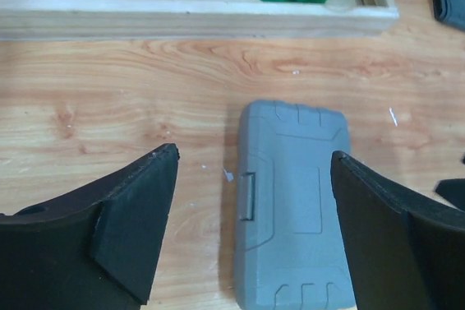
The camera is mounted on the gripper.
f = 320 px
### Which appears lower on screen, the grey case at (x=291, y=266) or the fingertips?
the grey case at (x=291, y=266)

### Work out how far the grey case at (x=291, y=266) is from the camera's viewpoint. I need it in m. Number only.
0.286

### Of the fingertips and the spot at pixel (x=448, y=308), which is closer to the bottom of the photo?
the spot at pixel (x=448, y=308)

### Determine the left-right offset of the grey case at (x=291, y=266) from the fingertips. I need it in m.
right: 0.033

